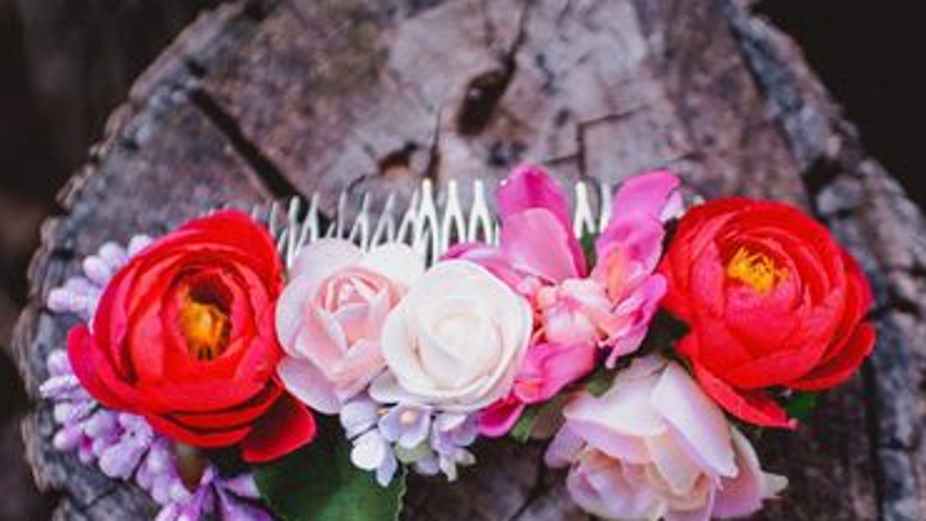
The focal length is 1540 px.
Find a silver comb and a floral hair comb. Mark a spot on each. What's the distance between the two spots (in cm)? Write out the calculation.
Silver comb: at (414, 216), depth ≈ 33.4 cm
Floral hair comb: at (454, 354), depth ≈ 29.7 cm
Difference in the image plane ≈ 3.1 cm
Depth difference = 33.4 - 29.7 = 3.7 cm
Straight-line distance = √(difference in the image plane² + depth difference²) = √(3.1² + 3.7²) = 4.8 cm
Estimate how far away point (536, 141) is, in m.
0.348
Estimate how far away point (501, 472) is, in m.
0.333
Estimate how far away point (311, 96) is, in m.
0.348
